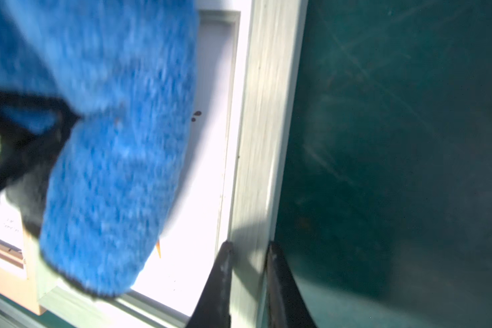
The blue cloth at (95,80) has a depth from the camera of 63 millimetres.
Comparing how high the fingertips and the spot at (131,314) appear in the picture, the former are higher.
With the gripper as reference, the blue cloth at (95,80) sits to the left.
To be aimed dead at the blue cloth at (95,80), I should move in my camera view up.
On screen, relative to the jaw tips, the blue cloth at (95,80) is higher.
